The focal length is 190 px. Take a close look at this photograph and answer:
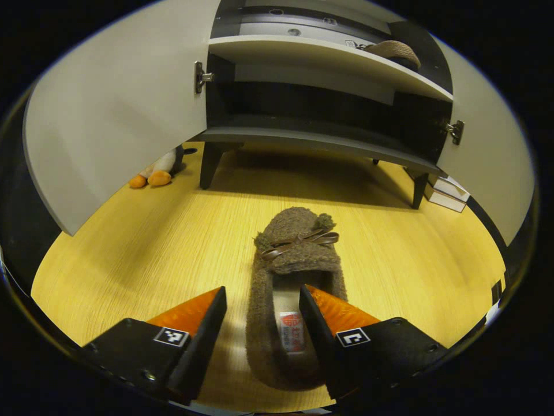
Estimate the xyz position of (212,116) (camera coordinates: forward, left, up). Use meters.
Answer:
(0.268, 0.108, 0.180)

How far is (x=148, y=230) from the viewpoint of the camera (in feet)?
0.728

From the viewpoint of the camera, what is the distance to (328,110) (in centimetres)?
42.4

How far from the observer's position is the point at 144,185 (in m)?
0.317

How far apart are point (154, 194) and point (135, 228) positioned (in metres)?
0.099

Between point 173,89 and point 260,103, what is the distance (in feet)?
1.093

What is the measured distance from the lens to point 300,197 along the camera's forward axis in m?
0.315

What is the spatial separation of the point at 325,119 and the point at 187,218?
431mm

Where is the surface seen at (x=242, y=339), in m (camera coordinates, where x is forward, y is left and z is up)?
(0.126, 0.030, -0.136)

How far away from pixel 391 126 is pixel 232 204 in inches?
20.00

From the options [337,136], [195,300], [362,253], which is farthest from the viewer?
[337,136]

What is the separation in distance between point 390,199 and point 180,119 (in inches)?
15.78

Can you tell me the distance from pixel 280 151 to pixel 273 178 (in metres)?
0.165

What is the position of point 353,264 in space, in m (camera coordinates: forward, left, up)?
(0.206, -0.096, -0.079)

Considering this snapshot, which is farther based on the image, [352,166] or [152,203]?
[352,166]

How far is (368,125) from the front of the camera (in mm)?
432

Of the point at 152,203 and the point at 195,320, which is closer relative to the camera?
the point at 195,320

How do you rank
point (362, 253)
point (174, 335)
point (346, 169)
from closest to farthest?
point (174, 335) < point (362, 253) < point (346, 169)

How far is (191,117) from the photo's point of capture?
0.190 metres

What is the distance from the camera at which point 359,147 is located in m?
0.234

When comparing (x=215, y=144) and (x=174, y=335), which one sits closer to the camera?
(x=174, y=335)

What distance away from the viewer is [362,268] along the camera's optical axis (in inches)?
7.89

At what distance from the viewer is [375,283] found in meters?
0.183
